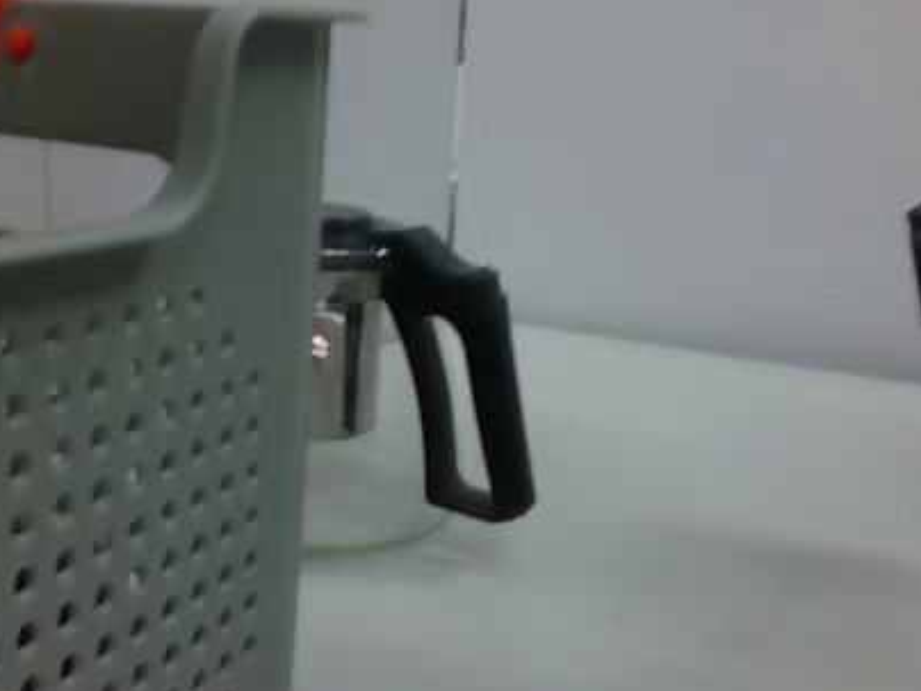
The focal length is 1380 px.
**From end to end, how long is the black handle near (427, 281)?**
End to end, the black handle near (427, 281) spans about 10.6 centimeters.

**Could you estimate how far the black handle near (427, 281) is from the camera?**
From the lens, the black handle near (427, 281) is about 48.3 centimeters away.

